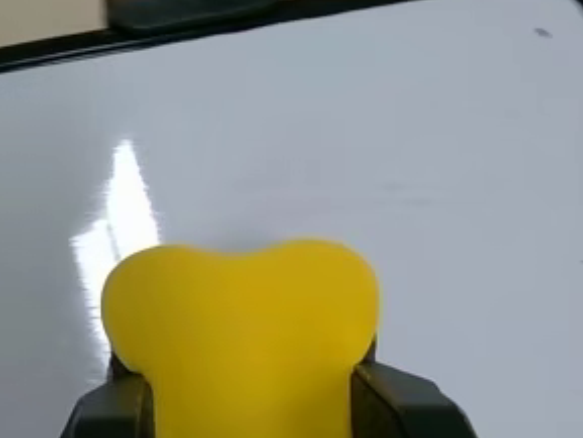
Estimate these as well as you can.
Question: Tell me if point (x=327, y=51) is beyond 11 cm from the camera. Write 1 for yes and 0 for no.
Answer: 1

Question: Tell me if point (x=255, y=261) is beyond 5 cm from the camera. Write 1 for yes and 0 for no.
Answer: 1

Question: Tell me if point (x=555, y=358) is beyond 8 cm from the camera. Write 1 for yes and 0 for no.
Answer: 1

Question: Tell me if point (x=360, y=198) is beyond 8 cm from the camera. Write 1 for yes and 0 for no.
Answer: 1

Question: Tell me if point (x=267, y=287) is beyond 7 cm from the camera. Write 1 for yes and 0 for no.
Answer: 1

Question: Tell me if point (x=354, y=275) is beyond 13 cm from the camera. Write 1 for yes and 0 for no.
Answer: 0

